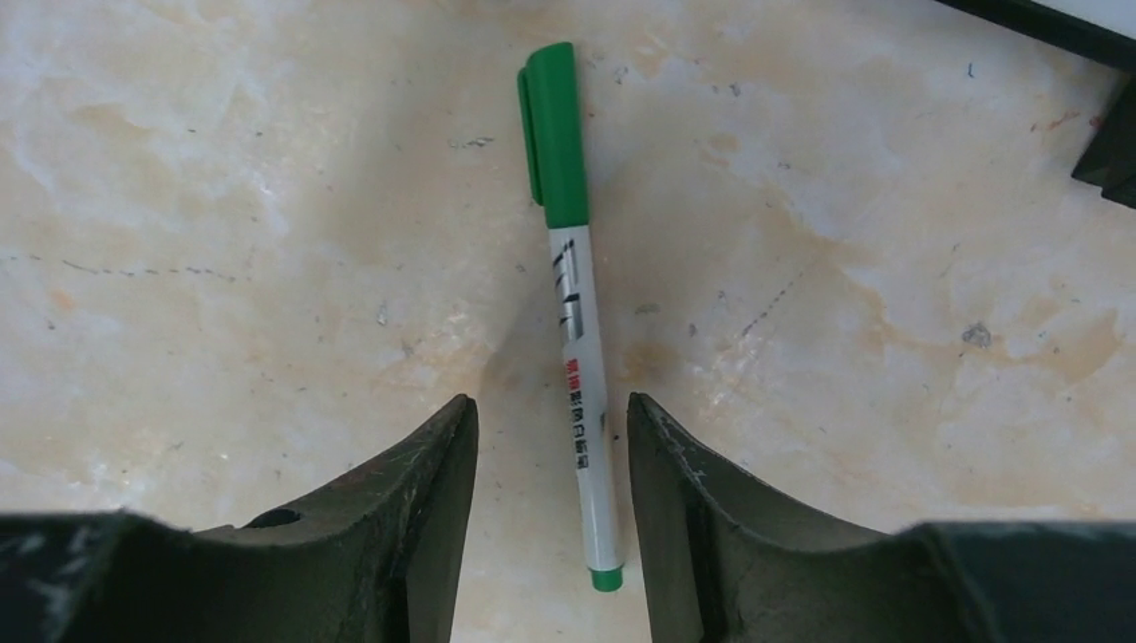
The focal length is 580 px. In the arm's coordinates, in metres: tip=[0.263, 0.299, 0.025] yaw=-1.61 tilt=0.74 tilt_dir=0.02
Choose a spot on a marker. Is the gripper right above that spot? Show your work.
Marker: at (545, 79)
Spot straight below the gripper: (555, 395)
Gap right in the picture ~ -0.002 m
Gap up in the picture ~ 0.079 m
Picture right, in the arm's axes = (cos(yaw), sin(yaw)) = (cos(-1.61), sin(-1.61)) = (-0.039, -0.999)
Picture up, in the arm's axes = (-sin(yaw), cos(yaw)) = (0.999, -0.039)
Move = gap right * picture right + gap up * picture up = -0.002 * (-0.039, -0.999) + 0.079 * (0.999, -0.039) = (0.079, -0.001) m
Target = tip + move = (0.263, 0.299) + (0.079, -0.001) = (0.342, 0.298) m
Length of the move = sqrt(0.079**2 + (-0.001)**2) = 0.079 m
Lined up (within 0.02 m)? 0.079 >= 0.02, so no
